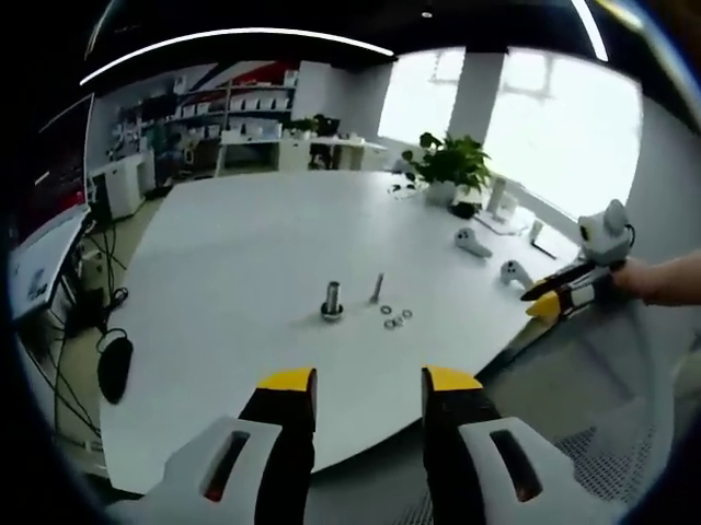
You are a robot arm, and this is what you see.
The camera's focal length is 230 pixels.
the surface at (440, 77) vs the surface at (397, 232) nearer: The surface at (397, 232)
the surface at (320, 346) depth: 32.1 cm
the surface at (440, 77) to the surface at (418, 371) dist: 398.2 cm
